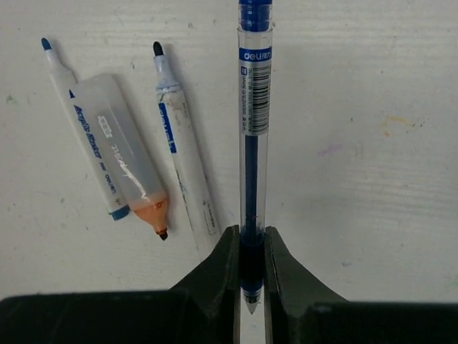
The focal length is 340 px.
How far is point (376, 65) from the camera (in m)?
0.17
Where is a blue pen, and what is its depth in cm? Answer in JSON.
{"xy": [254, 113], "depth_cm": 9.9}
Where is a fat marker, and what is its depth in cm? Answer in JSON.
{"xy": [124, 149], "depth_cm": 18.7}
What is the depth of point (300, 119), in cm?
18.1
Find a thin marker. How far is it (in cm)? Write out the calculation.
Pixel: (181, 174)
Edges: (170, 151), (196, 144)
Size in pixels = sqrt((196 - 170)^2 + (151 - 144)^2) = 27 px
Physical size ≈ 1.5 cm
Depth = focal length * physical size / size in pixels = 340 * 1.5 / 27 = 18.9 cm
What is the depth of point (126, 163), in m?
0.19
